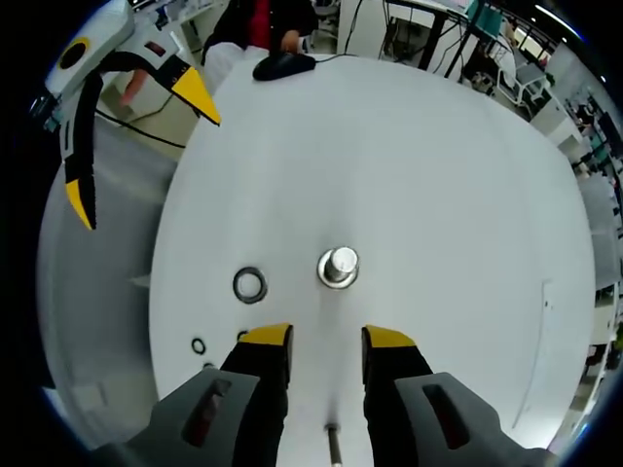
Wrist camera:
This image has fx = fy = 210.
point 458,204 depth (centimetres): 20.5
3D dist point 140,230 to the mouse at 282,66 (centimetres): 31.9
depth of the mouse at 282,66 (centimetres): 24.6
